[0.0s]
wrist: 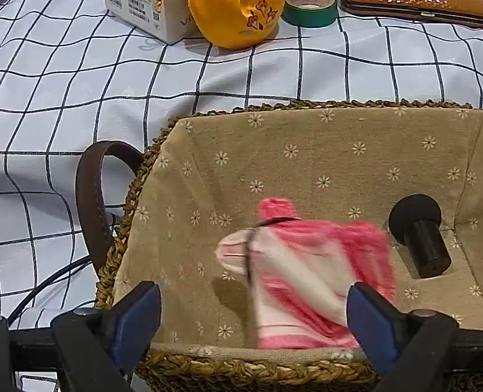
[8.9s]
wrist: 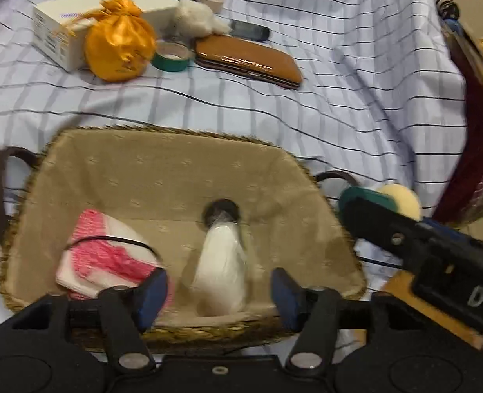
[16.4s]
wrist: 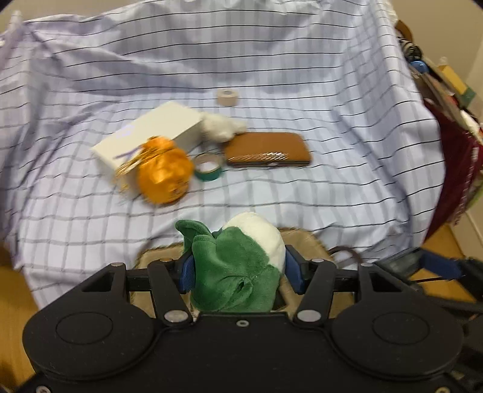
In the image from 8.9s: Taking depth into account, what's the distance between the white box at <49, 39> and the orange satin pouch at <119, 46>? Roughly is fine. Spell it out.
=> Ninety-three millimetres
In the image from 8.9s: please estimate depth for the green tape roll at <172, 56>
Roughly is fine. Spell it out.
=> Three hundred seven millimetres
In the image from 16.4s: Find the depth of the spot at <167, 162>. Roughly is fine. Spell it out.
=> Two hundred sixty-eight millimetres
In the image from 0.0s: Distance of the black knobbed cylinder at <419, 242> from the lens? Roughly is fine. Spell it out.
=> Two hundred sixty-six millimetres
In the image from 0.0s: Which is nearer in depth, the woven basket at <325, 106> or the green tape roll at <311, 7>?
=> The woven basket
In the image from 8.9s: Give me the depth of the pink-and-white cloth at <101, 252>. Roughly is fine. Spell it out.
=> One hundred seventy-eight millimetres
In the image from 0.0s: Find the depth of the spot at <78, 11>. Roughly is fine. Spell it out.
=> Three hundred sixty-nine millimetres
